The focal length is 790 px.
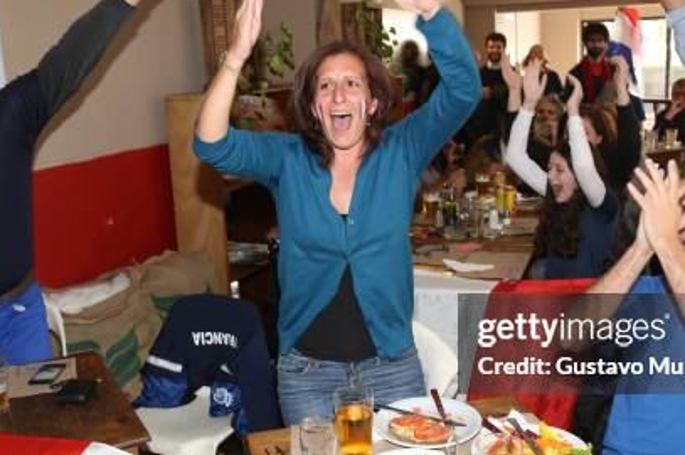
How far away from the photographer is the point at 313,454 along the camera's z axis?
63.9 inches

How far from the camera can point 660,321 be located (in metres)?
2.08

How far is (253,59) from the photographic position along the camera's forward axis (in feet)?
18.5

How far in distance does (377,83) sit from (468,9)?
10.9 meters

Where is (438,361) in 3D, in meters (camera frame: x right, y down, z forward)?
(0.30, 0.42, 2.48)

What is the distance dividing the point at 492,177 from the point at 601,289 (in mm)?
3364

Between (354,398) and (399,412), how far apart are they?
0.61 ft

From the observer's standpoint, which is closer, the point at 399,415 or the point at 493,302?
the point at 399,415

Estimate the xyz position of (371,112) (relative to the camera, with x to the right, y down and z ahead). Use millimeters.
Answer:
(80, -320, 2202)

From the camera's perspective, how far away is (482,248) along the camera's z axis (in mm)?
4137

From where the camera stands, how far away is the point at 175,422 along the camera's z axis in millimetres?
3057

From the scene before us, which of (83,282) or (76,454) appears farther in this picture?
(83,282)

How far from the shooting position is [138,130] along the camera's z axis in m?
5.17

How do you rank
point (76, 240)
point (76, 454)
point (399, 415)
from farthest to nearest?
point (76, 240)
point (399, 415)
point (76, 454)

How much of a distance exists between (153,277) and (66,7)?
1600 millimetres

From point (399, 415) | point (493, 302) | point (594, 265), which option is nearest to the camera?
point (399, 415)

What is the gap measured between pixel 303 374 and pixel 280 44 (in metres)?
4.28

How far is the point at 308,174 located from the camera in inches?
85.7

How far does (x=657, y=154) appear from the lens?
24.8ft

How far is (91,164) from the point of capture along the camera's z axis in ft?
15.6

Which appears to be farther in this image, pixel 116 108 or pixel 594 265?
pixel 116 108

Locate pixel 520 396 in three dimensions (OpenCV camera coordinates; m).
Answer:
(0.54, 0.51, 2.38)

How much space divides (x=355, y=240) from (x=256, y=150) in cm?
37
